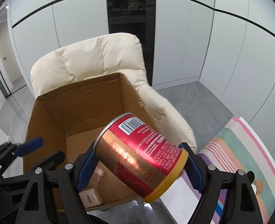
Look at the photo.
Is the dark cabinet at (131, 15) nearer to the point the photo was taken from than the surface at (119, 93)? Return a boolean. false
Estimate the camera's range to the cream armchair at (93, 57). 42.9cm
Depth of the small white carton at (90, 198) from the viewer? 23.5cm
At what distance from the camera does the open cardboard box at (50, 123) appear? 30.1cm
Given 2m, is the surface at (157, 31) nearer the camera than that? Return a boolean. true
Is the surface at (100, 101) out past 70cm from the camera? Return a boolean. false
